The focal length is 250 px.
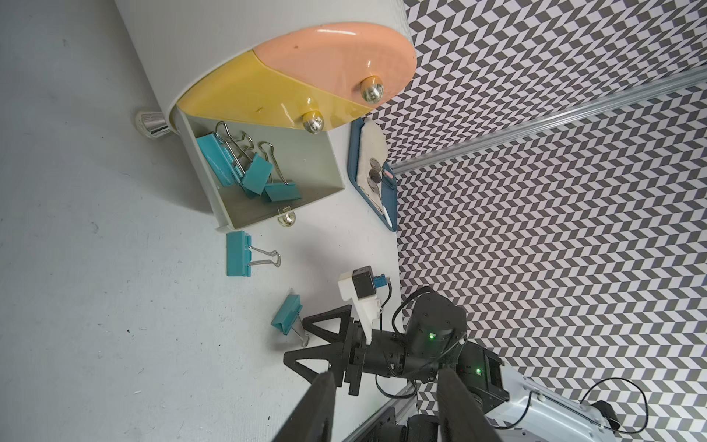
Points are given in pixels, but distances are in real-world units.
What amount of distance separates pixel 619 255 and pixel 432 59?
2.284ft

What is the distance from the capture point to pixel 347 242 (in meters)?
0.59

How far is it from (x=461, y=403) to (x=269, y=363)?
13.36 inches

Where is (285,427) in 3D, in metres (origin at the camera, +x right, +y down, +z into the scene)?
(-0.022, 0.046, 0.063)

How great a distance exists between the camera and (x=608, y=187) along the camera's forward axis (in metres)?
0.71

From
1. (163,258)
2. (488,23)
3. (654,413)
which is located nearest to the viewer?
(163,258)

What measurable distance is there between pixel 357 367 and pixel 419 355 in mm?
81

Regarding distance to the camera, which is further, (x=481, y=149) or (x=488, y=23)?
(x=481, y=149)

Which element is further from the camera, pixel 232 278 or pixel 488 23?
pixel 488 23

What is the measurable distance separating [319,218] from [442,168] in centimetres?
60.6

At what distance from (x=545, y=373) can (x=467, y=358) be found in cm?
56.5

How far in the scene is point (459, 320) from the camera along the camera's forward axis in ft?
0.99

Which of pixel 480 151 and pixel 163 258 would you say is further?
pixel 480 151

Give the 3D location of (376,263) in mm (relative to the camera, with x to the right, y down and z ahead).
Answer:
(22, 84, 717)

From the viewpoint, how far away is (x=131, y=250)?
8.91 inches

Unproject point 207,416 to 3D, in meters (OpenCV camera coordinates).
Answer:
(-0.173, 0.182, 0.261)

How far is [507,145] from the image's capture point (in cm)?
84.7

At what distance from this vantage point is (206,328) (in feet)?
0.90

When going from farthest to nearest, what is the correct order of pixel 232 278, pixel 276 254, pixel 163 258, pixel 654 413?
pixel 654 413, pixel 276 254, pixel 232 278, pixel 163 258

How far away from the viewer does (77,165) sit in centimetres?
20.4

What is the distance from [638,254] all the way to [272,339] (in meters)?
0.91

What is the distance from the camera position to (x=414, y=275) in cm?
90.9

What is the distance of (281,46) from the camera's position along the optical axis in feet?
0.52
